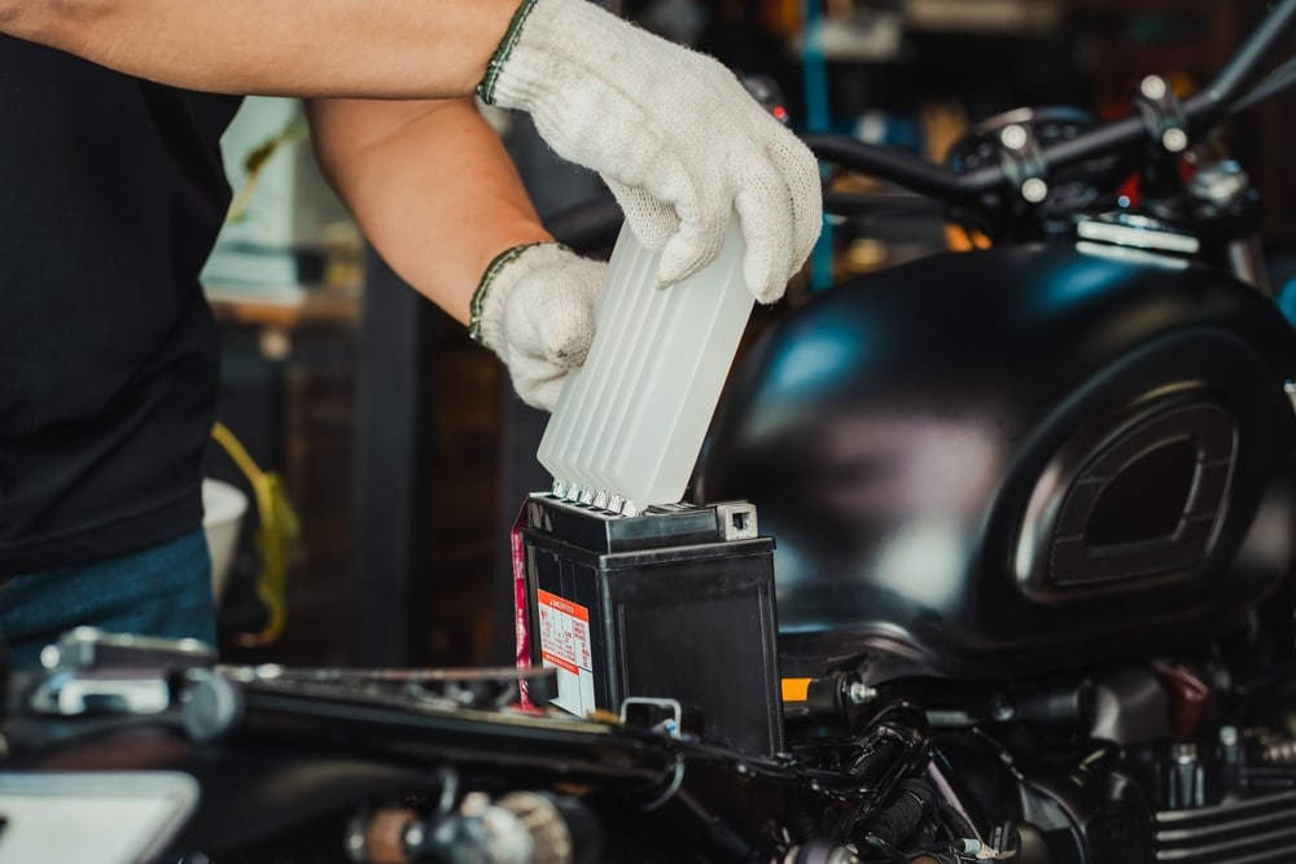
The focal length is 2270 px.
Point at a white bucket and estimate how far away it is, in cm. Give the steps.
Position in the image: (222, 529)
Edges: (218, 604), (222, 482)
Apparent span = sqrt((222 - 218)^2 + (604 - 482)^2) = 122 px
True span: about 11.0 cm
Depth = focal length * true span / apparent span = 2270 * 11.0 / 122 = 204.7 cm
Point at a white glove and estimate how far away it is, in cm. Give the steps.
Position in the image: (538, 316)
Edges: (532, 406), (543, 244)
Apparent span = sqrt((543 - 532)^2 + (406 - 244)^2) = 162 px
True span: about 10.2 cm
Depth = focal length * true span / apparent span = 2270 * 10.2 / 162 = 142.9 cm
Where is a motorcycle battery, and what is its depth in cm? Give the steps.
Position in the image: (659, 613)
Edges: (521, 530), (780, 698)
Apparent span = sqrt((780 - 521)^2 + (698 - 530)^2) = 309 px
True span: about 17.1 cm
Depth = focal length * true span / apparent span = 2270 * 17.1 / 309 = 125.6 cm
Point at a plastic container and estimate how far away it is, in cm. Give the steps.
Position in the image: (646, 380)
Edges: (591, 501), (731, 222)
Apparent span = sqrt((731 - 591)^2 + (501 - 222)^2) = 312 px
True span: about 17.9 cm
Depth = focal length * true span / apparent span = 2270 * 17.9 / 312 = 130.2 cm
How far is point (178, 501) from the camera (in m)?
1.632
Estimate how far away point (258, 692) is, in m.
1.043
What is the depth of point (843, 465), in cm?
145.0
